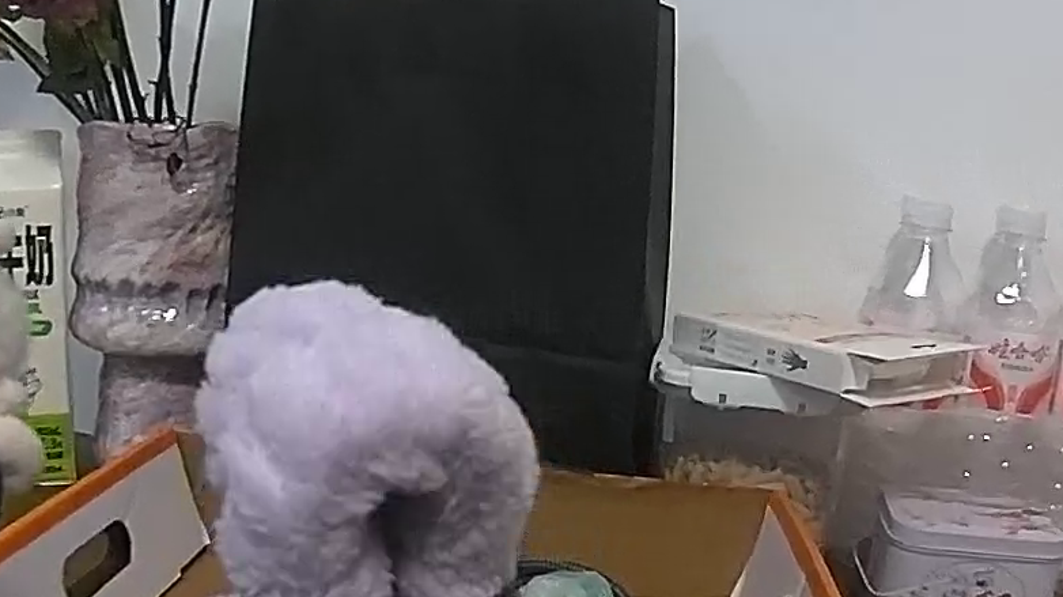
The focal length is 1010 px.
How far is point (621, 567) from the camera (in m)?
0.506
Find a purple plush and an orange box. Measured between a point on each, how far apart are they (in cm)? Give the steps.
Purple plush: pixel (362, 448), depth ≈ 10.4 cm
Orange box: pixel (770, 558), depth ≈ 45.3 cm
Offset across the image ≈ 21.1 cm
Depth offset = 45.3 - 10.4 = 34.9 cm
Distance = √(offset across the image² + depth offset²) = √(21.1² + 34.9²) = 40.8 cm
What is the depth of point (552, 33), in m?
0.515
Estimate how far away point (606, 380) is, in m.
0.529
